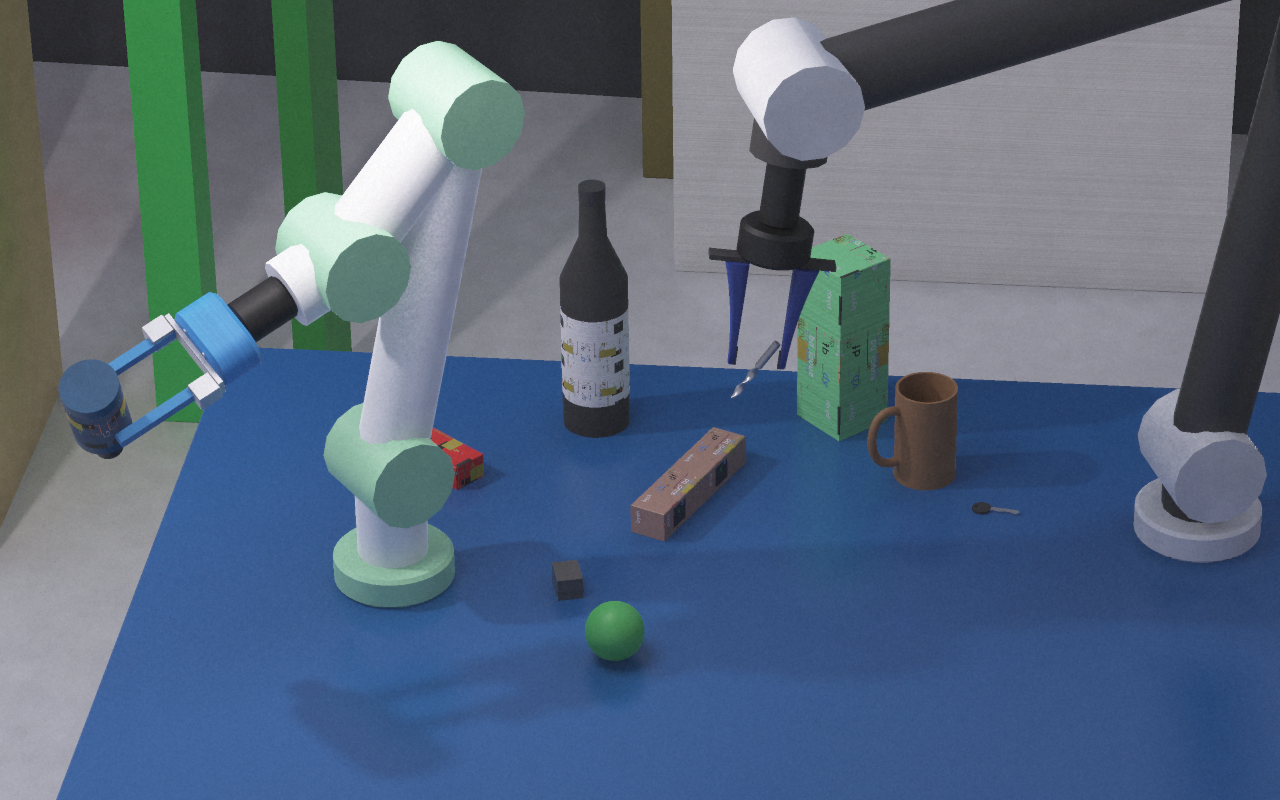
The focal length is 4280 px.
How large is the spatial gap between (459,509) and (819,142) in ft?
2.303

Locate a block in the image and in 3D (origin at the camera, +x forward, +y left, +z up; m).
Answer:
[567,580], at (4.522, 0.077, -0.191)

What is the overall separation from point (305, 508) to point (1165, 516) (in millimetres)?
937

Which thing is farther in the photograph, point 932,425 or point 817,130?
point 932,425

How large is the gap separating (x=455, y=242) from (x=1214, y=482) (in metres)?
0.852

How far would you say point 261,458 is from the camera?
478.7cm

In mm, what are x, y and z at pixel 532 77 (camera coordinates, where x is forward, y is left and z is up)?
(7308, 184, 551)

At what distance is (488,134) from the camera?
4.316 metres

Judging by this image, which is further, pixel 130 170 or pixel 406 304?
pixel 130 170

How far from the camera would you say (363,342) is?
259.69 inches

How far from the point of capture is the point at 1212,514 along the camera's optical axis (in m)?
4.558

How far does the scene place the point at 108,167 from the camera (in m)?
7.102

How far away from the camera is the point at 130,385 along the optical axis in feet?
21.305

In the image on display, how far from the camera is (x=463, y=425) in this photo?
484.2cm

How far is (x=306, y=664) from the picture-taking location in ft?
14.557

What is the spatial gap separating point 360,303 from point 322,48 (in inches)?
72.75

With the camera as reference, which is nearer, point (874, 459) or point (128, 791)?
point (128, 791)

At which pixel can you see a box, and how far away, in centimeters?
(688, 484), 466.2 centimeters

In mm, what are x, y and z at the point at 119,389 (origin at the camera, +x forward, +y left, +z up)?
(4216, 513, 10)
